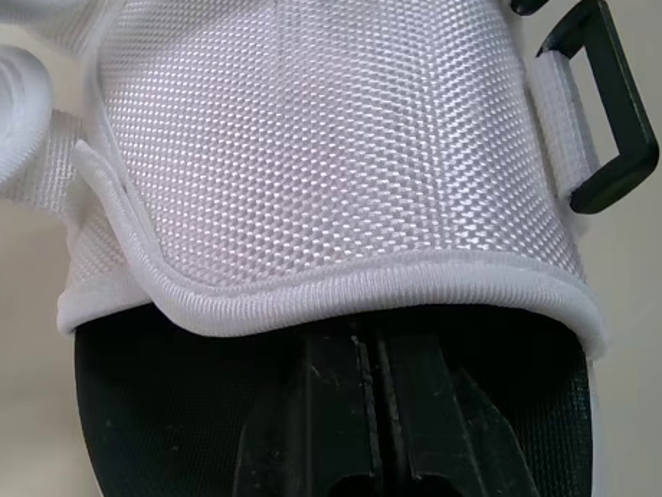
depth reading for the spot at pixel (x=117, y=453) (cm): 10
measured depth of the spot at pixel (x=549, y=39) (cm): 10
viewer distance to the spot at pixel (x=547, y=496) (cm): 9
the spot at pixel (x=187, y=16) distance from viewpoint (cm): 11
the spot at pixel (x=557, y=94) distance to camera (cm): 10
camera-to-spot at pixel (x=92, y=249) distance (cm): 10
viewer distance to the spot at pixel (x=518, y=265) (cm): 7
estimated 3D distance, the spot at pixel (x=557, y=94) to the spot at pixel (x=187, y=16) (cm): 7
